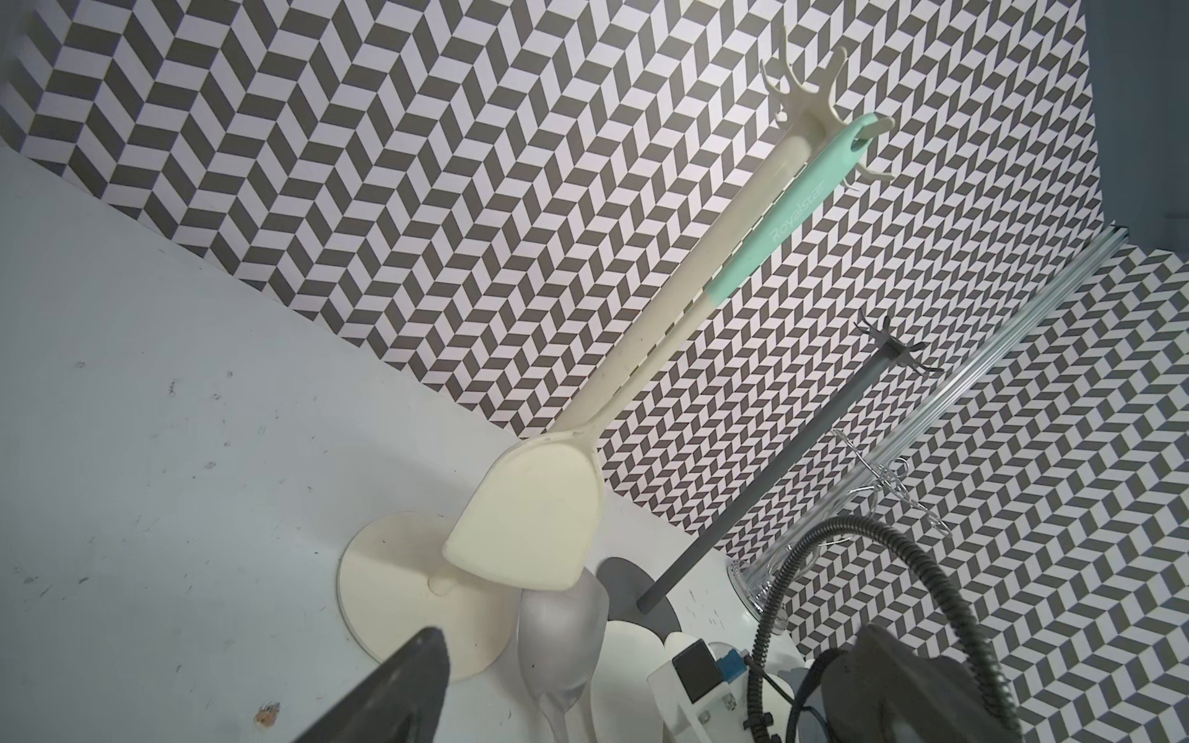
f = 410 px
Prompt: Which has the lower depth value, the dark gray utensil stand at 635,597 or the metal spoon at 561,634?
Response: the metal spoon

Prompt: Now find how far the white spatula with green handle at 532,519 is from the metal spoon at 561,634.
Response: around 4.0 inches

